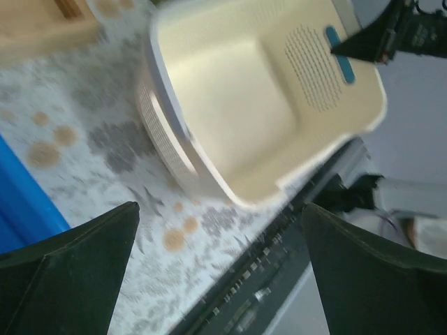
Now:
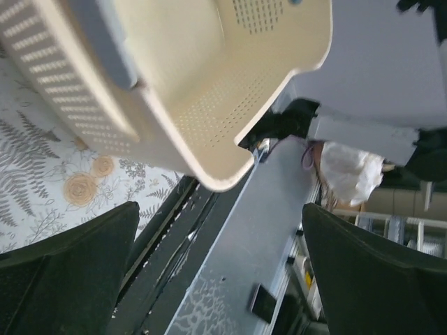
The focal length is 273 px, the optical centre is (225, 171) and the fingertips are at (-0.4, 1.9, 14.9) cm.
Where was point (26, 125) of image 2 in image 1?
[146, 195]
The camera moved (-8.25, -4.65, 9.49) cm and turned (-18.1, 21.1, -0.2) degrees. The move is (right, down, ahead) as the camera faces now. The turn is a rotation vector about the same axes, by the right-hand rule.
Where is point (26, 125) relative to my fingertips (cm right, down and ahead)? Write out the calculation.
In image 1: (146, 195)
Lens distortion: small
Without the rotation = (146, 195) rotated by (18.1, -21.1, 0.2) degrees = (13, 102)
Shift in y = 102 - 125 = -23 px
Pixels from centre = 102 - 171 = -69 px
Depth = (focal length × move down - pixels from centre × move ahead) / shift = (273 × (-4.65) - (-69) × 9.49) / (-23) = (-1269.45 - (-654.81)) / (-23) = -614.64 / (-23) = 26.7 cm
Right of the camera ≈ -19.8 cm
Down from the camera ≈ -4.5 cm
From the fingertips = (right, down, depth) - fingertips = (-19.8, -4.5, 26.7) - (-0.4, 1.9, 14.9) = (-19.4, -6.4, 11.8) cm
Would closing now pinch that exact spot? no
